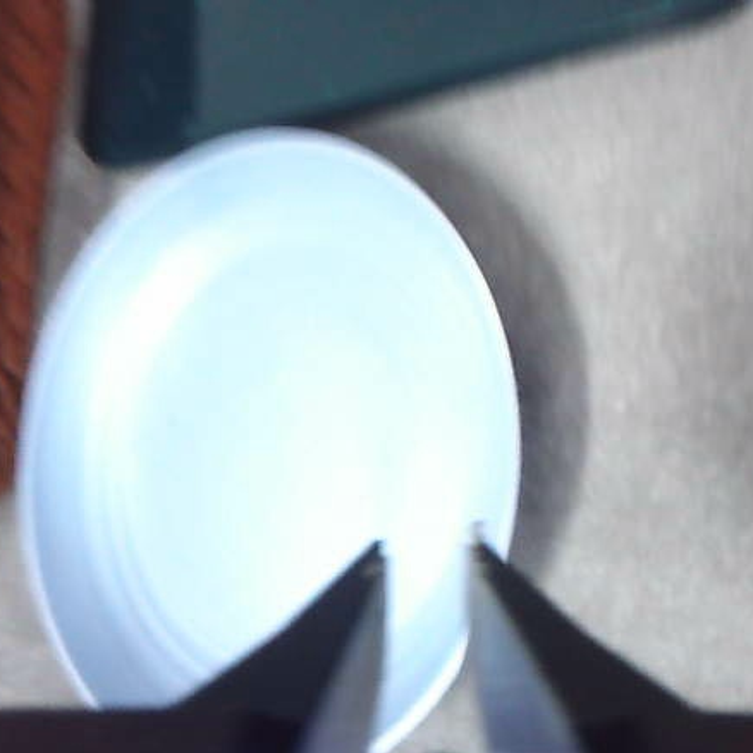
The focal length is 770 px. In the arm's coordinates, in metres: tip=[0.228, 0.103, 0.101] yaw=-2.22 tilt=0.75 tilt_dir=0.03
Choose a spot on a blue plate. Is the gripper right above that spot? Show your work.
Blue plate: pixel (260, 396)
Going straight down, the gripper lands at: (611, 584)
Error right in the picture: about -0.119 m
Error up in the picture: about 0.061 m
Picture right, in the arm's axes = (cos(yaw), sin(yaw)) = (cos(-2.22), sin(-2.22)) = (-0.605, -0.797)
Picture up, in the arm's axes = (-sin(yaw), cos(yaw)) = (0.797, -0.605)
Move = error right * picture right + error up * picture up = -0.119 * (-0.605, -0.797) + 0.061 * (0.797, -0.605) = (0.121, 0.058) m
Goal = tip + move = (0.228, 0.103) + (0.121, 0.058) = (0.349, 0.161) m
Distance to move = sqrt(0.121^2 + 0.058^2) = 0.134 m
Lined up (within 0.02 m)? 0.134 >= 0.02, so no
